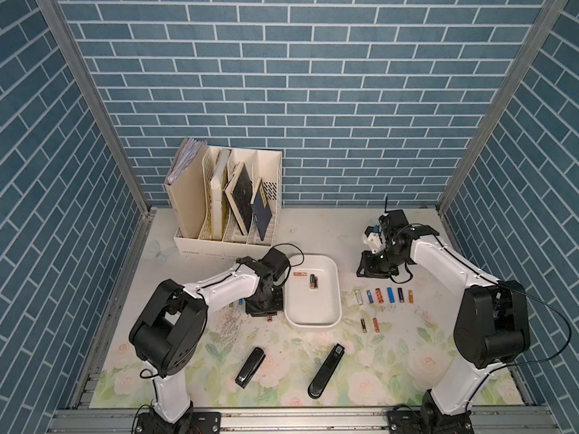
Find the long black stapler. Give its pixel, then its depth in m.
(316, 388), 0.768 m
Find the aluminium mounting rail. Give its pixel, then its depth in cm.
(257, 421), 96.9 cm
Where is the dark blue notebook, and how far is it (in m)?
(260, 204), 1.088 m
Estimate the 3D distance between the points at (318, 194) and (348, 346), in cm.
59.3
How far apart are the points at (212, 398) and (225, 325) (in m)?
0.196
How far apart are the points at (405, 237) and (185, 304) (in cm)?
47.3
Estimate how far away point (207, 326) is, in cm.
91.9
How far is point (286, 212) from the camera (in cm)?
122.1
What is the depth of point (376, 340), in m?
0.902
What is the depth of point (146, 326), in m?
0.499
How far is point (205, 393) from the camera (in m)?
0.808
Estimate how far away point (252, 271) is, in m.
0.664
